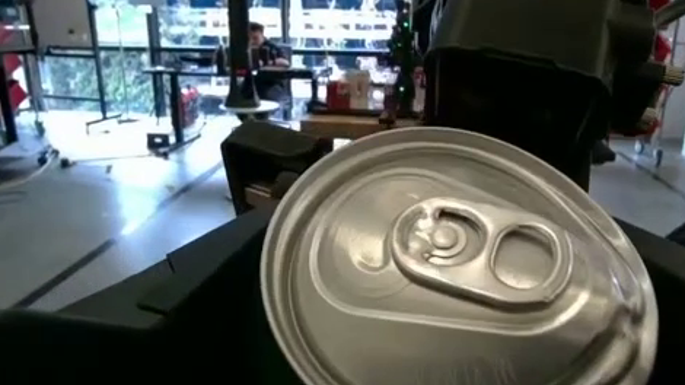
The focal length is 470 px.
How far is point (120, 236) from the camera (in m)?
2.531
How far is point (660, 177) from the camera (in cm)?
318.2
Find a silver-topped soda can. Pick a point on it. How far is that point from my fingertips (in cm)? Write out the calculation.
Where the fingertips would meet: pixel (426, 225), depth ≈ 11.0 cm
Silver-topped soda can: pixel (458, 290), depth ≈ 7.1 cm
Ahead = object depth − fingertip depth = 7.1 − 11.0 = -3.9 cm
Right of the fingertips ≈ 0.1 cm
Down from the fingertips ≈ 0.3 cm
Straight-line distance = √(ahead² + right² + down²) = √((-3.9)² + 0.1² + 0.3²) = 3.9 cm
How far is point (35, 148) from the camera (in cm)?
358.5
